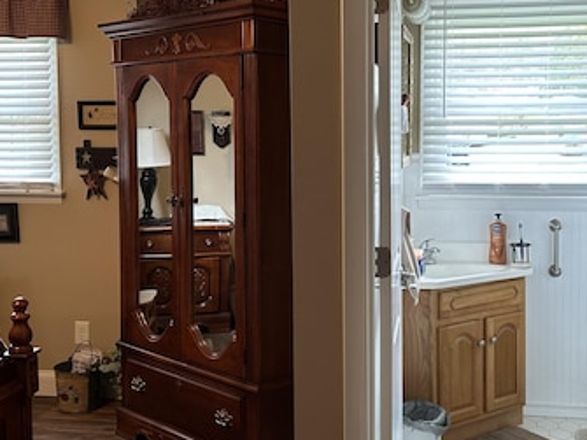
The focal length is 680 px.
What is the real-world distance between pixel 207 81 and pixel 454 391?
1.75 m

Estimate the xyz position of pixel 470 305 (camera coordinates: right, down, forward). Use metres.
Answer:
(0.81, 0.39, 3.07)

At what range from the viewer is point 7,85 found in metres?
3.85

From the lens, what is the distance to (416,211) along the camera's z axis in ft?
11.6

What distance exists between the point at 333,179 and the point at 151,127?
1482 millimetres

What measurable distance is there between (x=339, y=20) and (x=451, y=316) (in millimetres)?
1704

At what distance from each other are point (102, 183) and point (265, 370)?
1.58 meters

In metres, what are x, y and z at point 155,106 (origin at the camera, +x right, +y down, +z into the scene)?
(-0.59, -0.50, 3.04)

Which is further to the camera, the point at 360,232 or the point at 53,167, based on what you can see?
the point at 53,167

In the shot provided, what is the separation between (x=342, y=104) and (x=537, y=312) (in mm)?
2165

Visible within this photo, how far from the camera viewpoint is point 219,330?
2.91m

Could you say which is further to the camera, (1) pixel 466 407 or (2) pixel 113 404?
(2) pixel 113 404

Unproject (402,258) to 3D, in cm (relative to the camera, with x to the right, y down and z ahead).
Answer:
(40, 14, 250)

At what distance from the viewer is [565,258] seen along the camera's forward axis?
3360 millimetres

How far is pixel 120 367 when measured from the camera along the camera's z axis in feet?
12.3

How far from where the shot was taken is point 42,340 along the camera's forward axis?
3.98 meters

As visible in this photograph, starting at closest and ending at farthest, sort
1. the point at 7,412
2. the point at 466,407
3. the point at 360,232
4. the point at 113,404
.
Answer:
the point at 360,232 → the point at 7,412 → the point at 466,407 → the point at 113,404

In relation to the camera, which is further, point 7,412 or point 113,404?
point 113,404

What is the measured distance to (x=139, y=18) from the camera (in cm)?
306

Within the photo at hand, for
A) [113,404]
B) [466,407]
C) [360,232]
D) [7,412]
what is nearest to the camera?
[360,232]

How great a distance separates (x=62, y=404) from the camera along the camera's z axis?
12.3ft

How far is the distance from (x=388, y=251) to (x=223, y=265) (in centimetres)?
116

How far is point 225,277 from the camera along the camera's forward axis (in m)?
2.87
